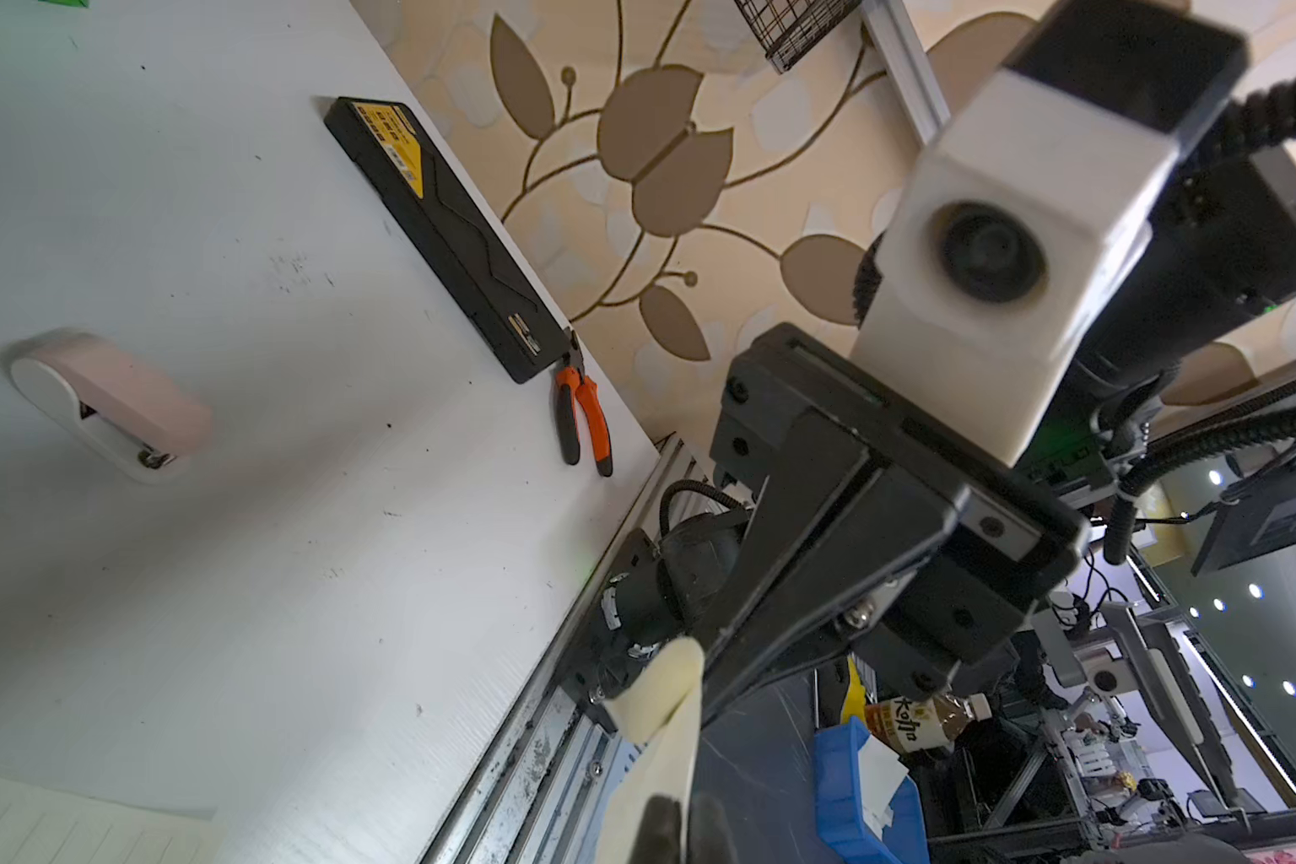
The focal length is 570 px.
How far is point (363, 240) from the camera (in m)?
0.436
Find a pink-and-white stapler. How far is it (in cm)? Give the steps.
Position in the image: (112, 404)
Edges: (77, 438), (135, 358)
Apparent size = √((135 - 77)² + (438 - 358)²) = 99 px
Physical size ≈ 4.4 cm
Distance from the camera = focal length × physical size / apparent size = 570 × 4.4 / 99 = 25.3 cm
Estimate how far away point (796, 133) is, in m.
0.581
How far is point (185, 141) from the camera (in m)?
0.349
